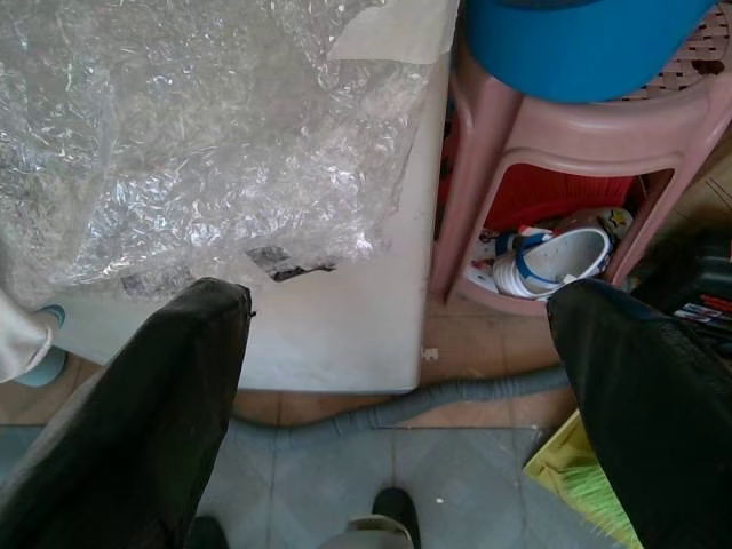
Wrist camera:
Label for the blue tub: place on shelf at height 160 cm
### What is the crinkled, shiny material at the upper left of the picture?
It is clear plastic wrapping.

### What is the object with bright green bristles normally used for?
Sweeping the floor

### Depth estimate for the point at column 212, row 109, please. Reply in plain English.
6.5 inches, roughly.

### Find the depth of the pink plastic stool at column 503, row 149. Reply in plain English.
I'd estimate 20.8 inches.

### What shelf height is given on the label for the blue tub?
The label gives a shelf height of 160 cm.

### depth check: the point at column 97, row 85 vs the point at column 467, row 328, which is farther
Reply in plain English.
My answer is the point at column 467, row 328.

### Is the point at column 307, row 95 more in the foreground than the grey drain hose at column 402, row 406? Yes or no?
Yes.

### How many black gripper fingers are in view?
Two

